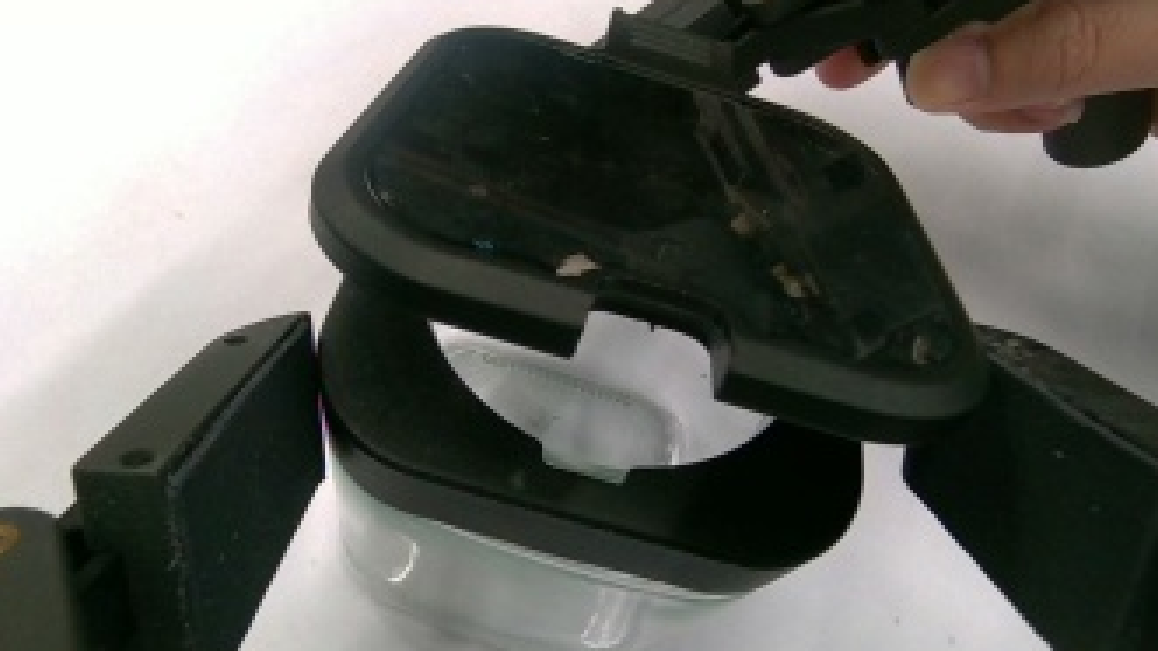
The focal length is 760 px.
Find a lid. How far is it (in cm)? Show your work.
Position in the image: (551, 187)
Endpoints: (346, 135), (967, 318)
Span in pixels = sqrt((967 - 346)^2 + (318 - 135)^2) = 647 px
Physical span: about 7.2 cm
Depth = focal length * physical span / span in pixels = 760 * 7.2 / 647 = 8.5 cm
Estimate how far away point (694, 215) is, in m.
0.084
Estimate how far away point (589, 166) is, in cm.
8.7
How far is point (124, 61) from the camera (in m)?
0.229
